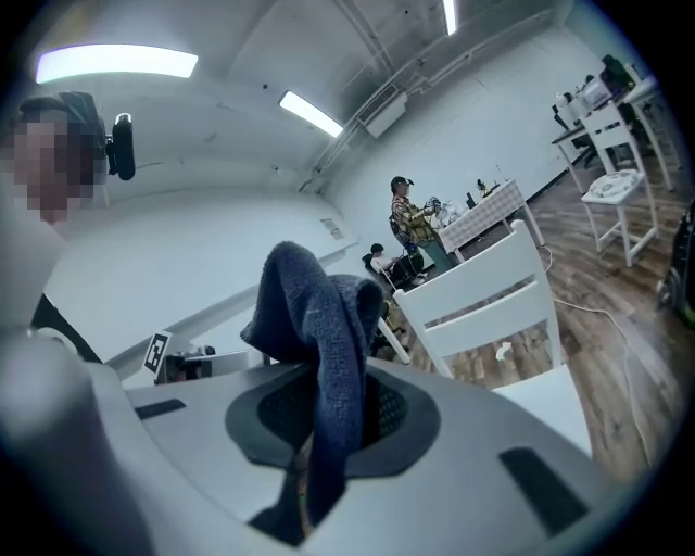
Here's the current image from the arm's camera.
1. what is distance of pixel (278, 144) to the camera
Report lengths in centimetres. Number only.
200.4
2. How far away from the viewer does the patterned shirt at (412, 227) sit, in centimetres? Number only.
173.5
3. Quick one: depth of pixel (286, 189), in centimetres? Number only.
289.1
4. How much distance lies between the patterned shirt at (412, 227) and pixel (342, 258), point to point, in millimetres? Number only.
1588
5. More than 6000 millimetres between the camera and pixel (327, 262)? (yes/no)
no
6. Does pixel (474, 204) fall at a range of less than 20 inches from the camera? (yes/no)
no
